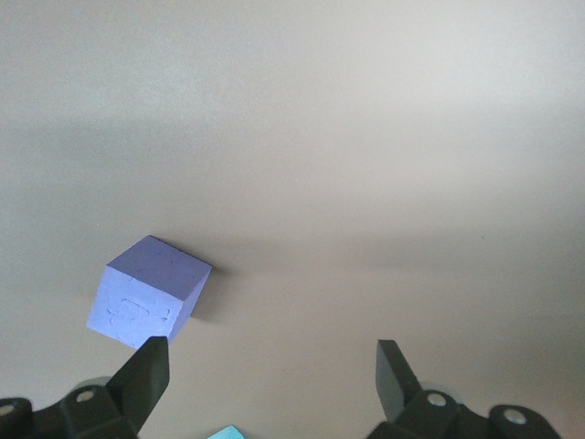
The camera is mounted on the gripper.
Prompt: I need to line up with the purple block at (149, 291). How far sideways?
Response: 93 mm left

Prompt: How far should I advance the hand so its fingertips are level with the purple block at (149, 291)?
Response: 86 mm

